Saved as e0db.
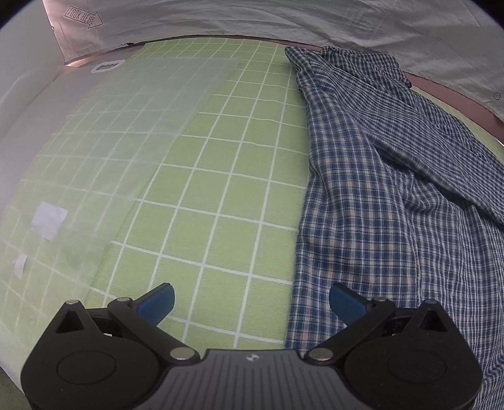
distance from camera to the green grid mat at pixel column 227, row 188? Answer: 21.1 cm
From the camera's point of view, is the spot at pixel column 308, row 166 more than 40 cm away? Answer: Nope
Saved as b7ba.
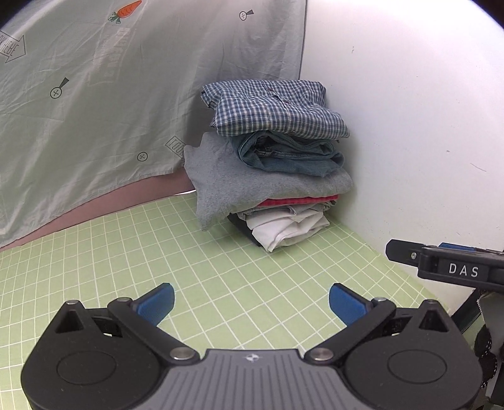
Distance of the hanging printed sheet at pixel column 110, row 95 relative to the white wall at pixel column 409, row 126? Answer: 63.4 cm
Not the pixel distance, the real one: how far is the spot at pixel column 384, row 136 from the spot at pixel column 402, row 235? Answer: 22.6 cm
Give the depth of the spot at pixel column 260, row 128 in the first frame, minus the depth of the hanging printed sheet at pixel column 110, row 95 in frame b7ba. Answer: -12.9 cm
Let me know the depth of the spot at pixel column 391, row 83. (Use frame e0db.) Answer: 29.7 cm
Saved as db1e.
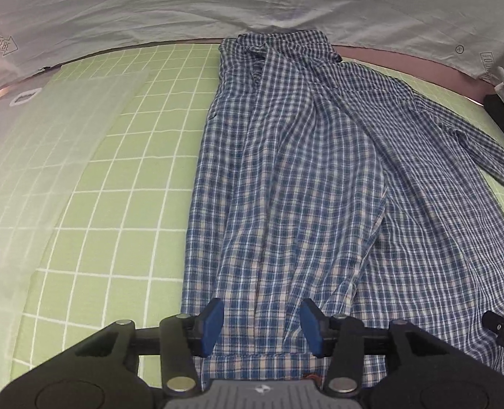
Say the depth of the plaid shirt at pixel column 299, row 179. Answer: 25.5 cm
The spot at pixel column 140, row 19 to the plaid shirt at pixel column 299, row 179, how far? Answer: 51.3 cm
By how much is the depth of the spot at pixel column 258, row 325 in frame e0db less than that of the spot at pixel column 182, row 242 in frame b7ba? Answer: 33.3 cm
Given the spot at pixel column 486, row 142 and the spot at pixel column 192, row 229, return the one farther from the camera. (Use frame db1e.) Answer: The spot at pixel column 486, row 142
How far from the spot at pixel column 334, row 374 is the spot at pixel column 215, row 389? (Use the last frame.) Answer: 3.1 cm
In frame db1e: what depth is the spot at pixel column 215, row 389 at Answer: 5.4 cm
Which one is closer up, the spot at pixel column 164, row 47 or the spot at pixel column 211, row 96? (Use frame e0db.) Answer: The spot at pixel column 211, row 96
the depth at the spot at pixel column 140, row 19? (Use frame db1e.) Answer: 45.1 cm
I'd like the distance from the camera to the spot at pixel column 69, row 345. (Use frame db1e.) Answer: 16.5 cm
